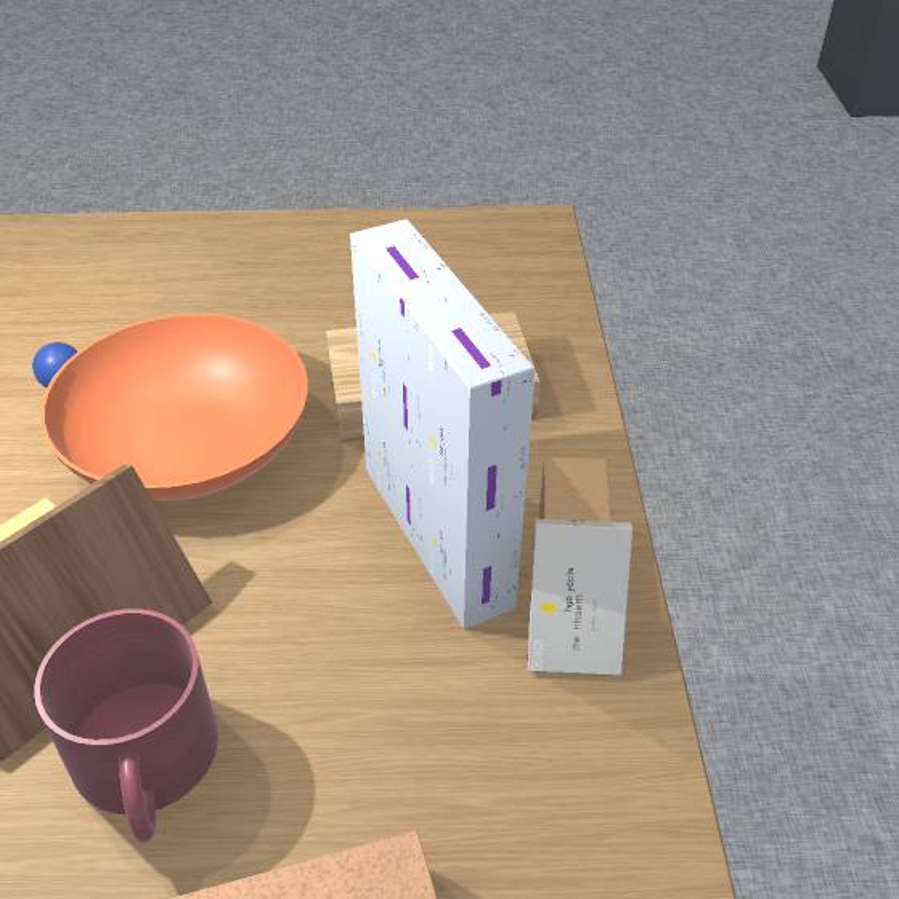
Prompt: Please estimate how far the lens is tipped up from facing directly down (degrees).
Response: Approximately 46°

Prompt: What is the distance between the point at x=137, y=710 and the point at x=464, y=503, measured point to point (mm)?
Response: Approximately 242 millimetres

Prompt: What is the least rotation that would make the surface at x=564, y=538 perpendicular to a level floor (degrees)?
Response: Approximately 30°

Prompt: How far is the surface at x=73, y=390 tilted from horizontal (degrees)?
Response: Approximately 61°

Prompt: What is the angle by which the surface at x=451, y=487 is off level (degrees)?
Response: Approximately 90°

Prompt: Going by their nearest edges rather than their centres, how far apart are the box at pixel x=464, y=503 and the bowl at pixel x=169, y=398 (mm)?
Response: Approximately 47 millimetres

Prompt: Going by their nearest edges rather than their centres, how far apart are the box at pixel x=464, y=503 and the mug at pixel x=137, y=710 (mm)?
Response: Approximately 168 millimetres

